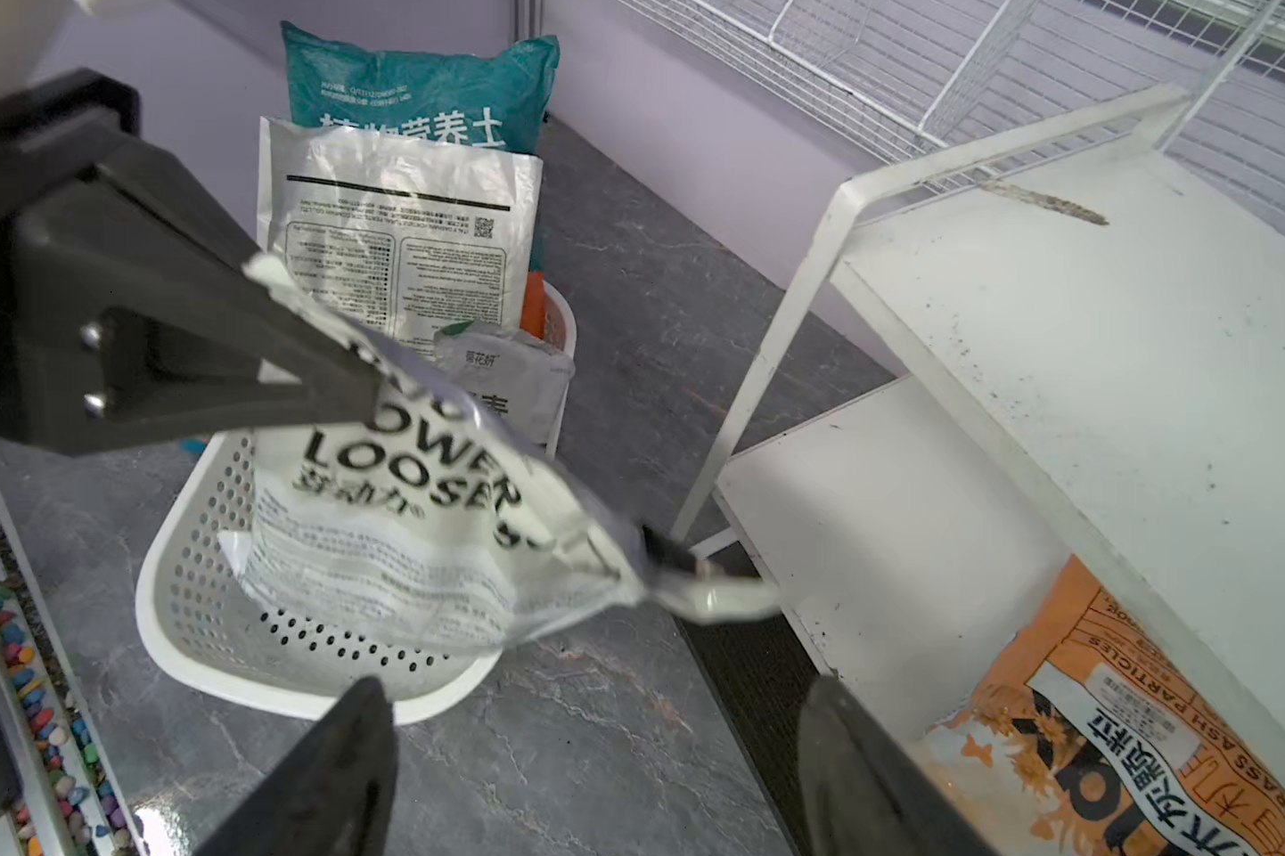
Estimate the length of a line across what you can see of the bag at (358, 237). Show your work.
True span ≈ 18.7 cm
Endpoints: (256, 222), (528, 262)
Apparent span = √((528 - 256)² + (262 - 222)²) = 275 px
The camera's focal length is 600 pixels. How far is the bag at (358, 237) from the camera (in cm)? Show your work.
Distance = focal length · true span / apparent span = 600 · 18.7 / 275 = 40.8 cm
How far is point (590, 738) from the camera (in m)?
0.426
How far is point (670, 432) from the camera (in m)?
0.578
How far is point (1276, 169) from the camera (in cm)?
36.9
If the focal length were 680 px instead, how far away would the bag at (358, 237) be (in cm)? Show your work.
Distance = focal length · true span / apparent span = 680 · 18.7 / 275 = 46.2 cm
